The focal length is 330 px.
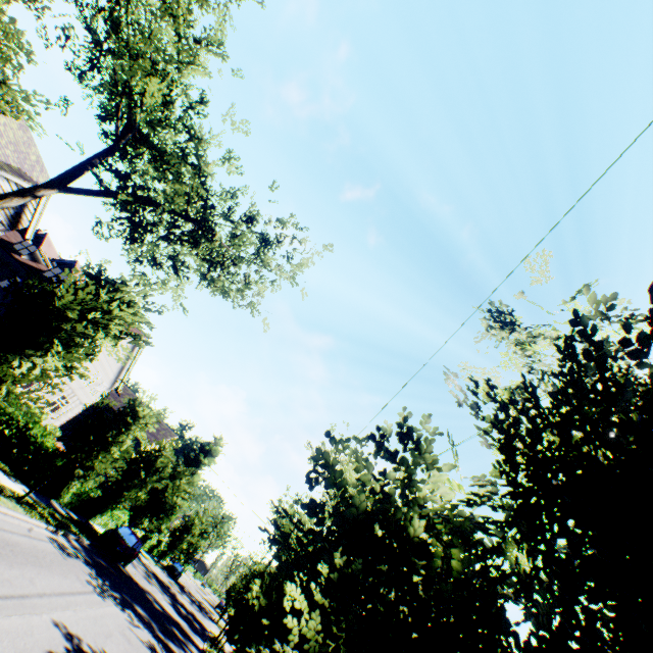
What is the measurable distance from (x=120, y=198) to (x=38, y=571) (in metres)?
13.3

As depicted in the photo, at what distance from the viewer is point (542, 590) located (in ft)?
4.87

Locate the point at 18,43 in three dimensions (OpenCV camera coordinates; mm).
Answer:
(-5348, -4922, 5676)

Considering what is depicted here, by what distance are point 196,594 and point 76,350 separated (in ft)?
234

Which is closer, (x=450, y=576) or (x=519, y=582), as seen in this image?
(x=519, y=582)

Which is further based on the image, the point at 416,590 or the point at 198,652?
the point at 198,652

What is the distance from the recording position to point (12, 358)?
804 cm

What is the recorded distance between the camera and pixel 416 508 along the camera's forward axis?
5.86ft

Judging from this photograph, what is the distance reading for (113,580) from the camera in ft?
56.4

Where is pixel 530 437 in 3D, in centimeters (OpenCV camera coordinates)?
(138, 75, 221)

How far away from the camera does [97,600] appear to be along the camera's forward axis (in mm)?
12641

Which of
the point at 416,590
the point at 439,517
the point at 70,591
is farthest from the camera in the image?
the point at 70,591

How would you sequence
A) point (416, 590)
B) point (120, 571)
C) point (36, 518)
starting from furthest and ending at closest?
point (120, 571)
point (36, 518)
point (416, 590)

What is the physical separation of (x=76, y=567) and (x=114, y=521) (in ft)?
58.1

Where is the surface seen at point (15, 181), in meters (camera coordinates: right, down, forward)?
(-18.63, -8.72, 19.58)

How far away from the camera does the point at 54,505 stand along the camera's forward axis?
1844 cm

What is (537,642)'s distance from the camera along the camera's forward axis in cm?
181

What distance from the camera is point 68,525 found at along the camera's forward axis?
17.3m

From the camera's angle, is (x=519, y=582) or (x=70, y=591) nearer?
(x=519, y=582)

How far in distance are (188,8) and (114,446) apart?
19.7m

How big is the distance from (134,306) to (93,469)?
29.3 feet

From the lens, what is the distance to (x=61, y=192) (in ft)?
44.4

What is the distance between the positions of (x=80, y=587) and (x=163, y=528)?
63843 mm
